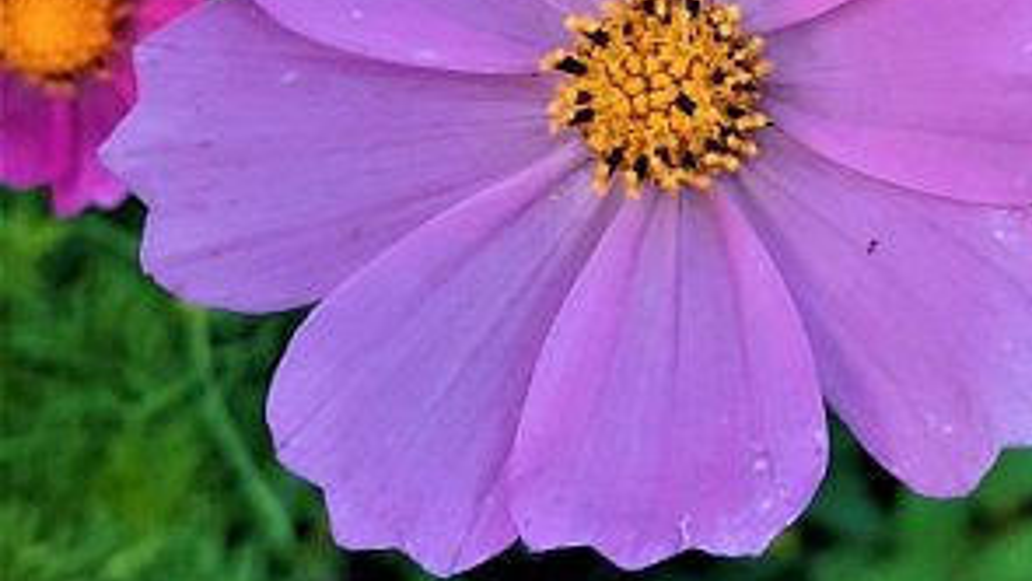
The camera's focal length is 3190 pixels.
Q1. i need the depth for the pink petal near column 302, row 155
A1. 0.224m.

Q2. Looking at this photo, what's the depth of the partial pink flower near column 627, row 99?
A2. 0.236m.

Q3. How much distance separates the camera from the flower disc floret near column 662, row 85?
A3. 0.235m.

